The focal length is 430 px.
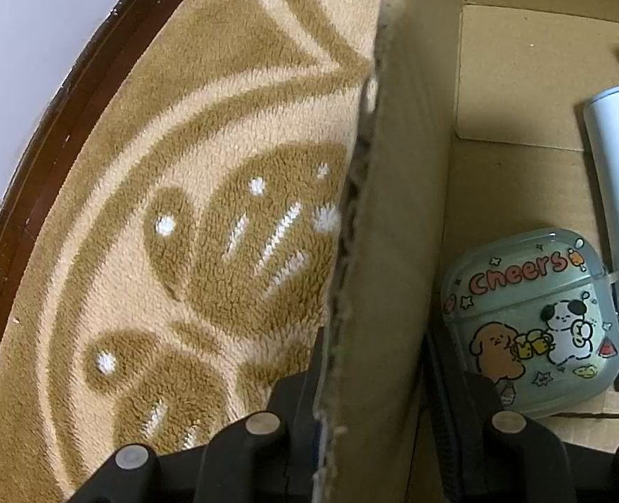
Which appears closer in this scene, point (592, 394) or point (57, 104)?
point (592, 394)

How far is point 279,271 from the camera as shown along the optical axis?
0.574 feet

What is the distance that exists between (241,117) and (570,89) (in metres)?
0.148

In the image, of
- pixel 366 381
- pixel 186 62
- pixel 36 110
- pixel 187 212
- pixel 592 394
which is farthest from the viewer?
pixel 36 110

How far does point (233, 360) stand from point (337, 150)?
0.097m

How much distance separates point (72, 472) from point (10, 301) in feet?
2.988

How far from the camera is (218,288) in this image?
0.184 meters

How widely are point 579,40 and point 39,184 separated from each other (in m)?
1.043

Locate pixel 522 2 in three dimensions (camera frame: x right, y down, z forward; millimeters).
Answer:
(86, -106, 145)

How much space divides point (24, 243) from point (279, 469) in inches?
41.57

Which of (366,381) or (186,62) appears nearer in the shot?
(366,381)

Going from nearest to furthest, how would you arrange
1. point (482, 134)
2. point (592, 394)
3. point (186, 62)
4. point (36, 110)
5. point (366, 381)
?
point (366, 381) → point (592, 394) → point (482, 134) → point (186, 62) → point (36, 110)

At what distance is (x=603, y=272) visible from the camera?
0.348 feet

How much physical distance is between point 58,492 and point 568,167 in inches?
11.78

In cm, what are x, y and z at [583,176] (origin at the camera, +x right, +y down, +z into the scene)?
(9.7, -2.6, 13.2)

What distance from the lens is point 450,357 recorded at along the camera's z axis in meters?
0.093

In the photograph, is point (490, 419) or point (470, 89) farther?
point (470, 89)

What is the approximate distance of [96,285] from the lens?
207mm

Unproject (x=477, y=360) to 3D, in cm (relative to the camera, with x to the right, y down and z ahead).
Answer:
(4.6, 3.1, 11.2)

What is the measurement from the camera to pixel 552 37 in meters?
0.142

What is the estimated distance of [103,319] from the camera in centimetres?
20.0

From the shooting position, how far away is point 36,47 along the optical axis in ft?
2.359

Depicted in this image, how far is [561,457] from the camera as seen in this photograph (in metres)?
0.059
